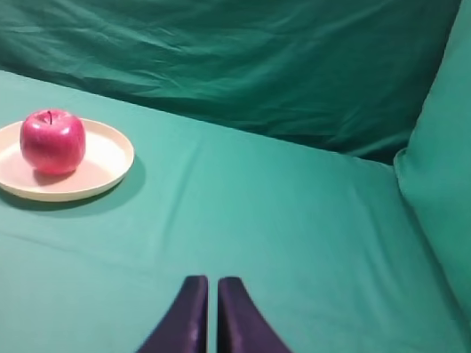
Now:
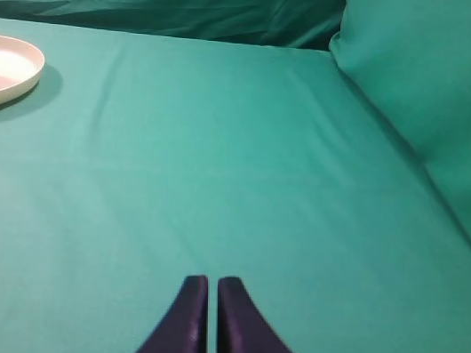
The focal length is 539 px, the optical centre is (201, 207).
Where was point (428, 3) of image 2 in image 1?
out of view
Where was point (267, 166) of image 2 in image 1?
[319, 295]
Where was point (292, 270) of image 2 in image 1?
out of view
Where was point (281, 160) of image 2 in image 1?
[332, 290]
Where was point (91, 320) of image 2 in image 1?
out of view
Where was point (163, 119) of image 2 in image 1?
[231, 229]
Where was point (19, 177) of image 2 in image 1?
[104, 278]
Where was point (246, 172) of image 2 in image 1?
[299, 300]
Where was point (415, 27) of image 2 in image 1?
out of view
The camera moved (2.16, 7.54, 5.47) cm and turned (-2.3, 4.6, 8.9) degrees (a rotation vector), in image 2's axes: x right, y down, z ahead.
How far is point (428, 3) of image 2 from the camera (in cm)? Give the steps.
Match in image 1: out of view, so can't triangulate
Estimated depth ~ 44.6 cm
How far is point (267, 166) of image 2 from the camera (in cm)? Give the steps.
Match in image 1: (319, 295)
Lens distortion: small
With the camera's turn undone = (319, 295) rotated by (2.3, -4.6, -8.9) degrees = (284, 256)
Parallax in y = 256 - 166 = 90 px
Pixels from centre = 256 - 207 = 49 px
Depth = (focal length * move down - pixels from centre * move ahead) / parallax = (539 * 7.54 - 49 * 5.47) / 90 = (4064.06 - 268.03) / 90 = 3796.03 / 90 = 42.2 cm
